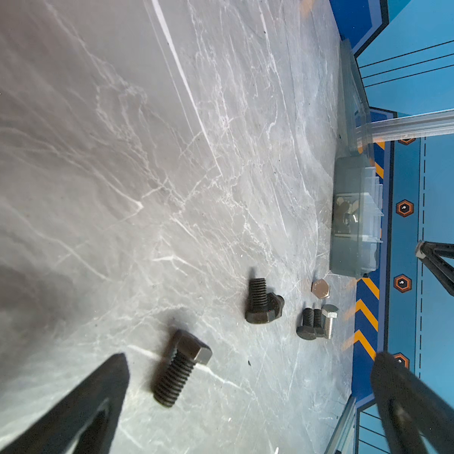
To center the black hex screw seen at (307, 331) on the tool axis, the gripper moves 7 cm to the right and 16 cm down.
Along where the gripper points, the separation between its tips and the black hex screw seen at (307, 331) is 16 cm.
